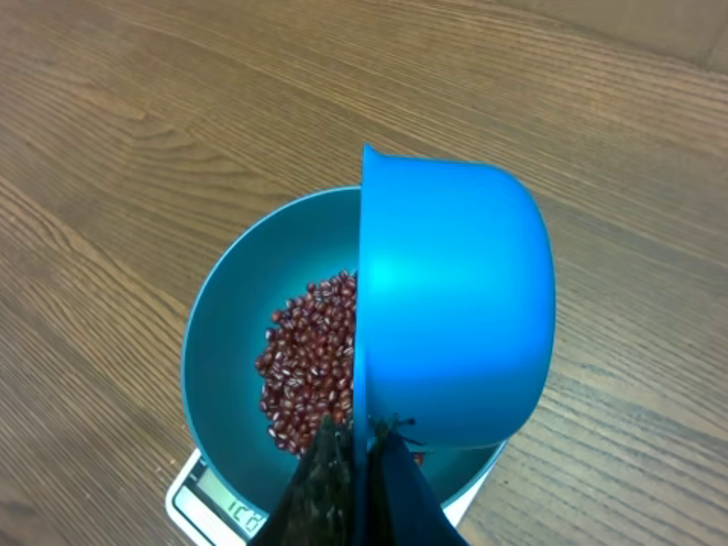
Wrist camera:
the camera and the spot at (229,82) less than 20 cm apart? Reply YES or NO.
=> NO
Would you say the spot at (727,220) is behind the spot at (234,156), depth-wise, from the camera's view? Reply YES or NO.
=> NO
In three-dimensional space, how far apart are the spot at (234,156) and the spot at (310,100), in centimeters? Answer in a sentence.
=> Going straight from the spot at (234,156) to the spot at (310,100) covers 8.3 cm.
